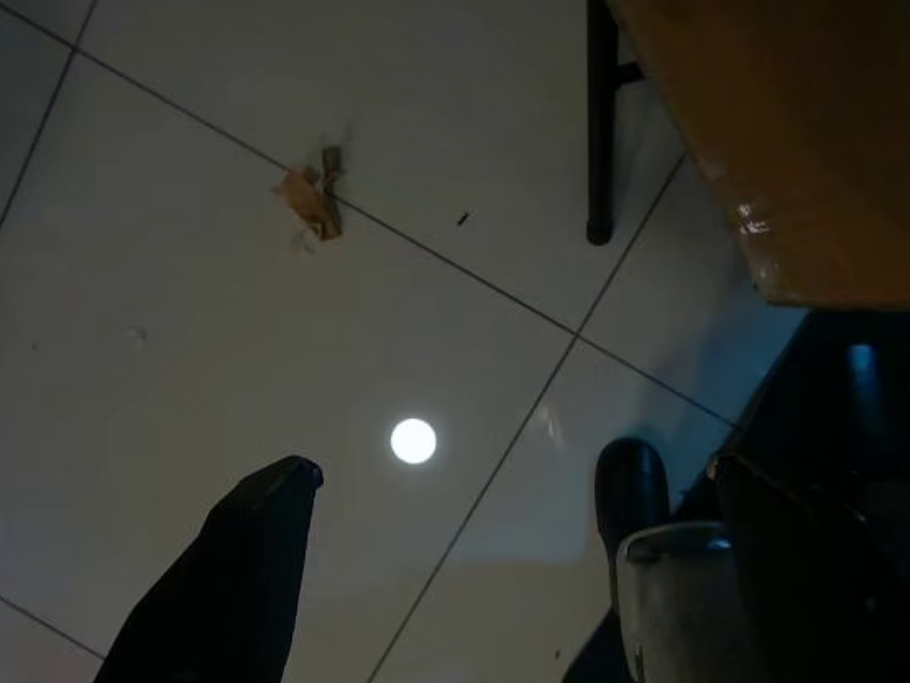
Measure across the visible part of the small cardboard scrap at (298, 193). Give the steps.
Physical size: about 5.3 cm
Edges: (280, 193), (332, 193)
Size in the image = 332 - 280 = 52 px
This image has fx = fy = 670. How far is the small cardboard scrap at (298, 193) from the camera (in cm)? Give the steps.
Distance = focal length * physical size / size in the image = 670 * 5.3 / 52 = 68.3 cm
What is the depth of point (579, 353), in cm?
66.6
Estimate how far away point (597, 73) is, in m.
0.504
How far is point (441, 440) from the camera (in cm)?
69.5
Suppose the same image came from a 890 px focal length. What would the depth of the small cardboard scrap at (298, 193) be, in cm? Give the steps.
Distance = focal length * physical size / size in the image = 890 * 5.3 / 52 = 90.7 cm
